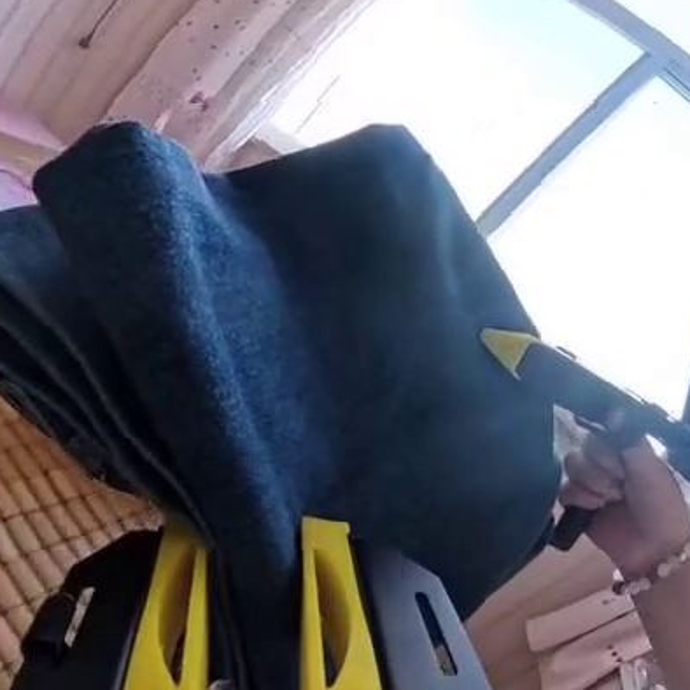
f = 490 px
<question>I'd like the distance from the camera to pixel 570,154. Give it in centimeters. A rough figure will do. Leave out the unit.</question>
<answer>153</answer>
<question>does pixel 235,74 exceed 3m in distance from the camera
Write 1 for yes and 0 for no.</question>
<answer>0</answer>
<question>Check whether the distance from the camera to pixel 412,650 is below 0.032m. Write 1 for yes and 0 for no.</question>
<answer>0</answer>
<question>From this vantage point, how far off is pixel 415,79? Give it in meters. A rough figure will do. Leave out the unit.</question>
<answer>1.66</answer>
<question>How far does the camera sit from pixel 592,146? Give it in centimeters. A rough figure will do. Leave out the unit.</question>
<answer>150</answer>
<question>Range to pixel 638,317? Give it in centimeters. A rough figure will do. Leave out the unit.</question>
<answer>148</answer>
